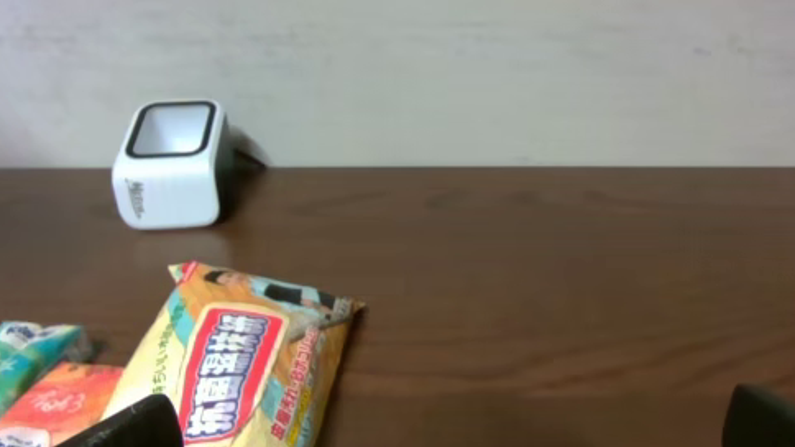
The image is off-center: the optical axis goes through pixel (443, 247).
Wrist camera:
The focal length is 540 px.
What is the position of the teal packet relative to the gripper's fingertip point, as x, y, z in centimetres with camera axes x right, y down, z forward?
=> (-23.8, 2.2, 20.7)
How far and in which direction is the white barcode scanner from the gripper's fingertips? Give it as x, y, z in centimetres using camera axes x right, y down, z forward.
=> (-23.4, -10.5, 36.5)
